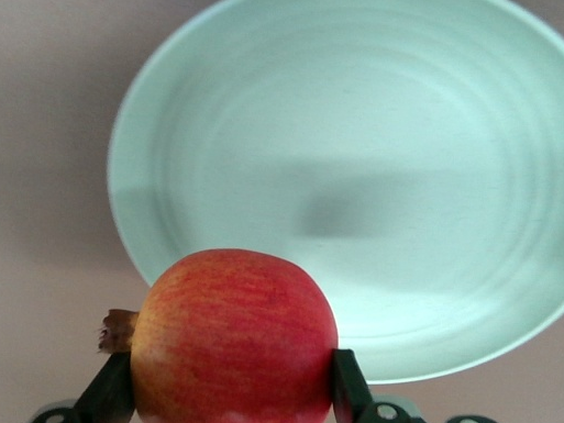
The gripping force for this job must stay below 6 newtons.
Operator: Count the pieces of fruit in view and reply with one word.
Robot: One
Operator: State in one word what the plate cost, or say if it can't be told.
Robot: Unknown
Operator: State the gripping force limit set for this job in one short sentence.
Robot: The gripping force limit is 6 newtons.
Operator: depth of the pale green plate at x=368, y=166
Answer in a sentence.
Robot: The pale green plate at x=368, y=166 sits 19.7cm from the camera.
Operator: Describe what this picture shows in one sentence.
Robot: A black gripper holds a red pomegranate by a pale green plate on a plain beige-brown surface.
